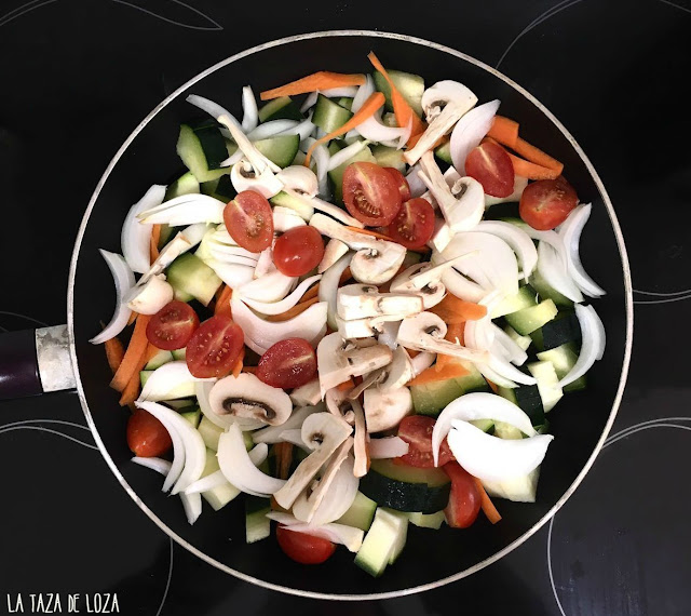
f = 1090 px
the julienned carrot at [314, 84] maximum length (cm):
5.2
the julienned carrot at [314, 84] - width (cm):
0.9
line length the white mushroom slice at [367, 249] to the white onion slice at [496, 452] (cm):
11.5
the red cherry tomato at [461, 497] maximum length (cm):
3.2
width of the zucchini piece with green skin at [406, 486] (cm):
2.1
